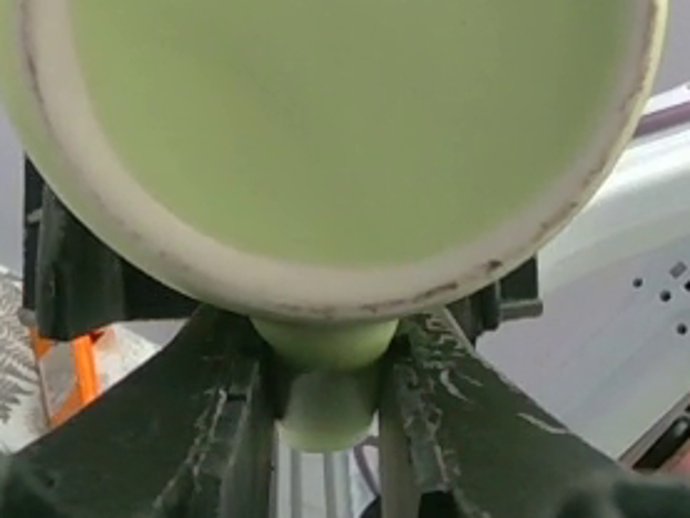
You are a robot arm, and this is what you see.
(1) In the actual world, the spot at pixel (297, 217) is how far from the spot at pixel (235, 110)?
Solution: 1.2 centimetres
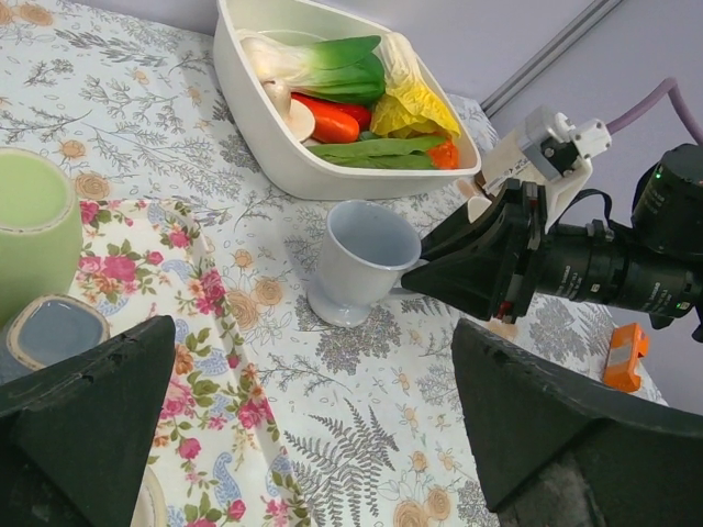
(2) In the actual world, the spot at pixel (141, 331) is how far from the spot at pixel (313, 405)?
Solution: 30.4 centimetres
